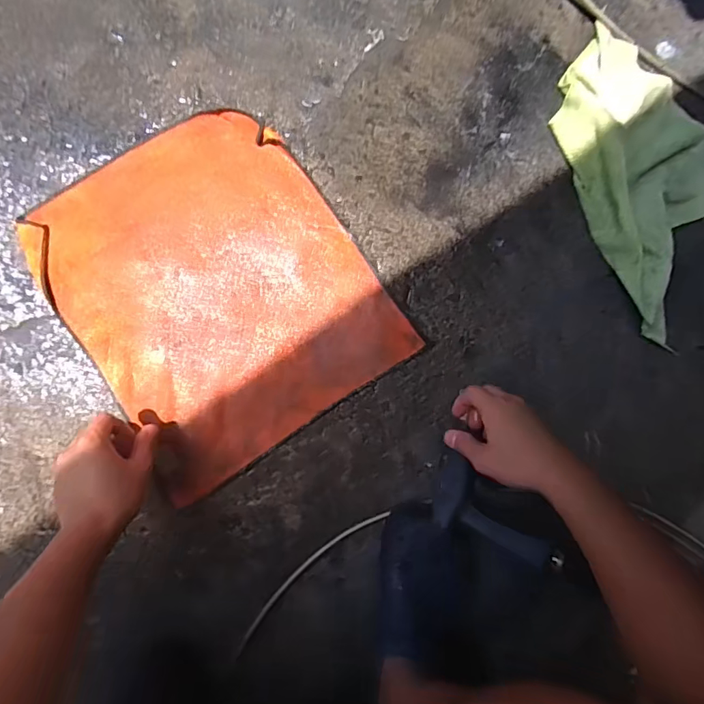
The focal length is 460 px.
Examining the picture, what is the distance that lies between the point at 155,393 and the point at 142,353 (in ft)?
0.174

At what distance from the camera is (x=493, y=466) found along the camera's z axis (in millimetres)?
463

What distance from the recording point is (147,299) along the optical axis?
585mm

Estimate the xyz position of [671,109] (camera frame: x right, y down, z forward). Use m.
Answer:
(0.469, -0.356, 0.648)

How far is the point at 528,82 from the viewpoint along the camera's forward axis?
2.112 ft

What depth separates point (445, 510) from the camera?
21.74 inches

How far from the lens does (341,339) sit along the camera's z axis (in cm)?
60.4

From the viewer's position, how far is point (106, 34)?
59.4 centimetres

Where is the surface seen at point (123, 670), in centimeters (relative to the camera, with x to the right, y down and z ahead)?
(-28.3, 39.5, 59.0)

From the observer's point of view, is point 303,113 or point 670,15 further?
point 670,15

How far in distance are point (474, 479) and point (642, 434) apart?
0.277m

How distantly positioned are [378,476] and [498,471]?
199 mm

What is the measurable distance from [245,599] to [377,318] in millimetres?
403

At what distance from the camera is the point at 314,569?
610 millimetres

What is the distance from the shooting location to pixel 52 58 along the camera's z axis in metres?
0.588

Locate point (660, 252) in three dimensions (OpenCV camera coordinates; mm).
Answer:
(418, -136, 605)

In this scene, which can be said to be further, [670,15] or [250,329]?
[670,15]

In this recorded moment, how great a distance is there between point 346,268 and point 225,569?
1.383ft

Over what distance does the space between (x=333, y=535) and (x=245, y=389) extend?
226 millimetres

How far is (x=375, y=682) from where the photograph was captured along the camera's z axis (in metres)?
0.593

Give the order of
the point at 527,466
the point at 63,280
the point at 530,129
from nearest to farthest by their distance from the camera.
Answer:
the point at 527,466
the point at 63,280
the point at 530,129

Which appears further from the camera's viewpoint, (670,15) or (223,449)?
(670,15)

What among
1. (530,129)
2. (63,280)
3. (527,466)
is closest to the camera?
(527,466)
